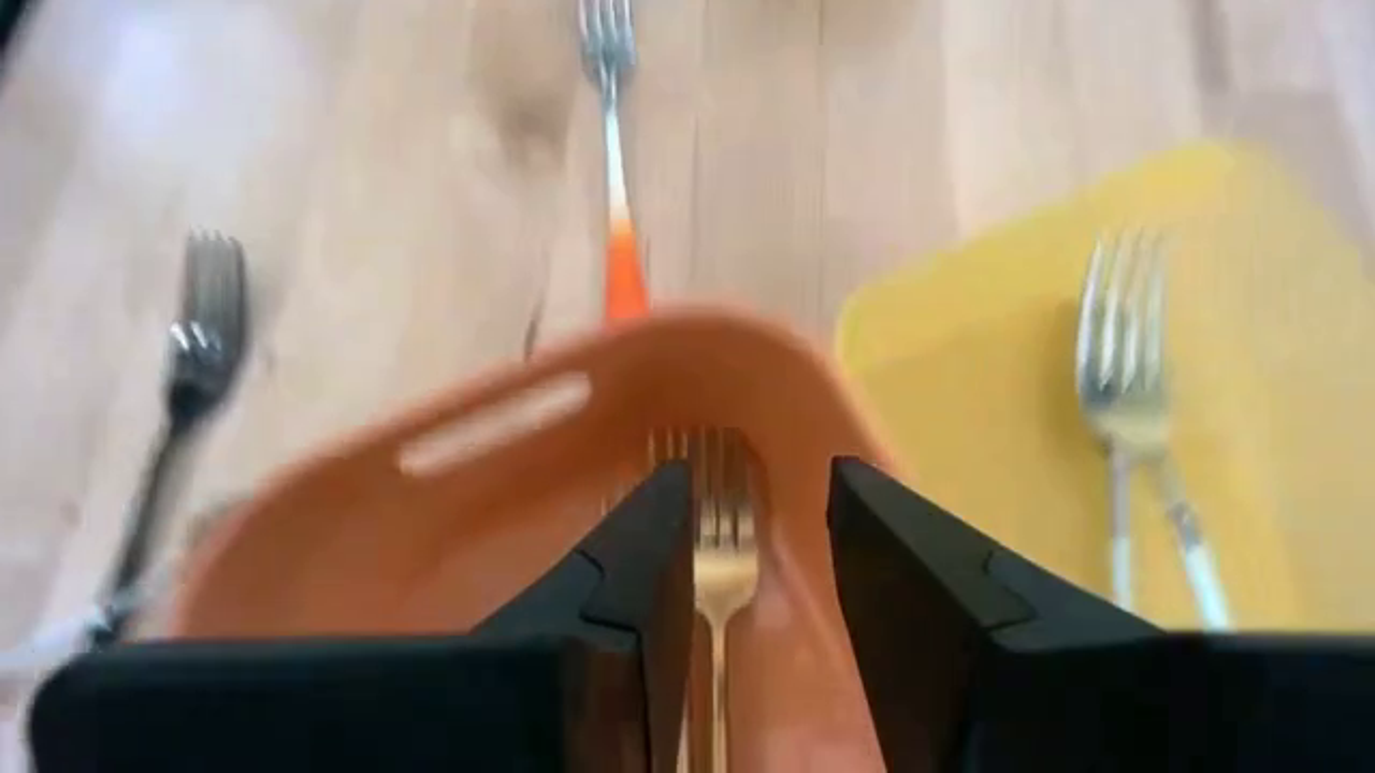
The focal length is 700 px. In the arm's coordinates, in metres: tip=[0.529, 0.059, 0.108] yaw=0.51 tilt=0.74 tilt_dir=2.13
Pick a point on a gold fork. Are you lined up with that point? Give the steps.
Gold fork: pixel (725, 540)
Spot straight below the gripper: (735, 581)
Error right in the image: about -0.003 m
Error up in the image: about 0.011 m
Image right, in the arm's axes = (cos(yaw), sin(yaw)) = (cos(0.51), sin(0.51)) = (0.873, 0.488)
Image up, in the arm's axes = (-sin(yaw), cos(yaw)) = (-0.488, 0.873)
Move = error right * image right + error up * image up = -0.003 * (0.873, 0.488) + 0.011 * (-0.488, 0.873) = (-0.008, 0.008) m
Target = tip + move = (0.529, 0.059) + (-0.008, 0.008) = (0.521, 0.067) m
Length of the move = sqrt((-0.008)^2 + 0.008^2) = 0.011 m
Lined up (within 0.02 m)? 0.011 < 0.02, so yes
